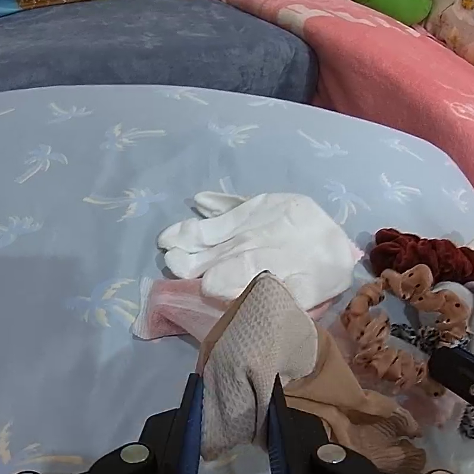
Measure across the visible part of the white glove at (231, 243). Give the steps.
Physical span ≈ 12.6 cm
Edge pixels: (159, 235), (359, 258)
Apparent span = √((359 − 159)² + (258 − 235)²) = 201 px
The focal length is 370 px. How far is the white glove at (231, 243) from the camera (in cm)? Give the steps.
Depth = focal length × physical span / apparent span = 370 × 12.6 / 201 = 23.2 cm
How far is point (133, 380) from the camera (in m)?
0.175
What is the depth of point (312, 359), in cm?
12.0
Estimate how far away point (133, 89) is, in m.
0.338
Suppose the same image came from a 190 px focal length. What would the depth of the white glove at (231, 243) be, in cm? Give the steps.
Depth = focal length × physical span / apparent span = 190 × 12.6 / 201 = 11.9 cm
